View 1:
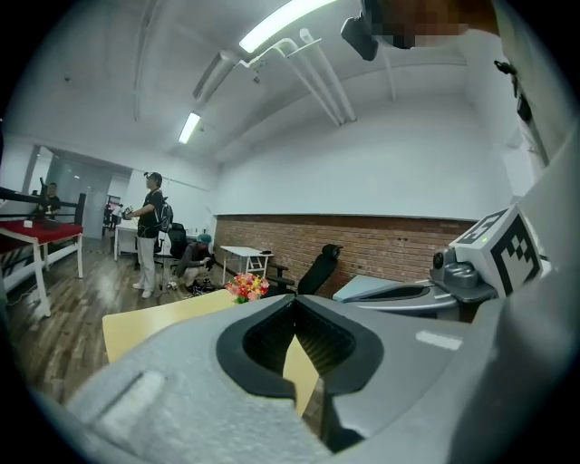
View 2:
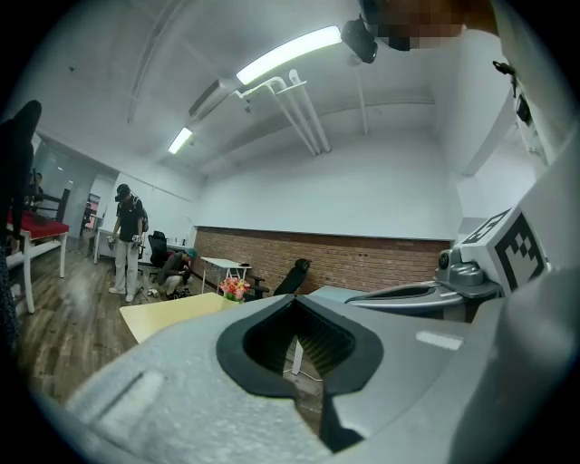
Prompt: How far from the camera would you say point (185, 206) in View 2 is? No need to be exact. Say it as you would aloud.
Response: Three hundred fifty-three centimetres.

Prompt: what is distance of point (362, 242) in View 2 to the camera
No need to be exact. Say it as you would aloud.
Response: One hundred sixty-three centimetres.

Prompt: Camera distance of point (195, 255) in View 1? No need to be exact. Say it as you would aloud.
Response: One hundred eighty-one centimetres.

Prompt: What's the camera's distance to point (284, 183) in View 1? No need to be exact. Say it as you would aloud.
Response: Two hundred fifteen centimetres.

